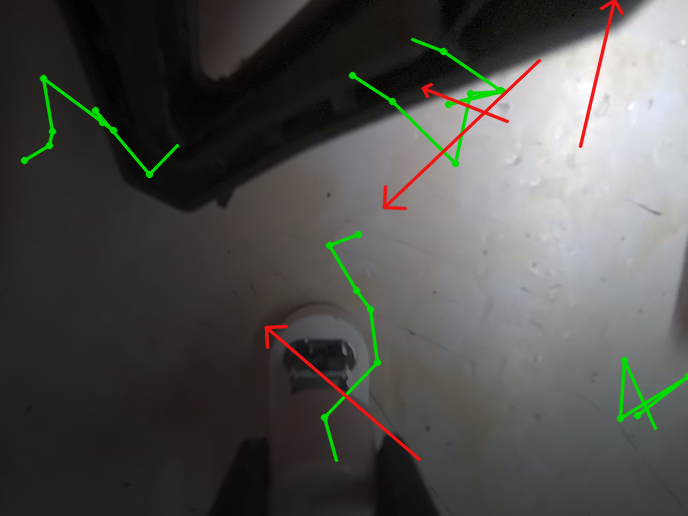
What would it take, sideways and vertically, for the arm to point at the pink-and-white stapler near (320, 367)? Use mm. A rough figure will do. right: 0, up: 9
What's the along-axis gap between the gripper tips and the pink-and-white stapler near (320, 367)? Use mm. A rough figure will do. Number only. 18
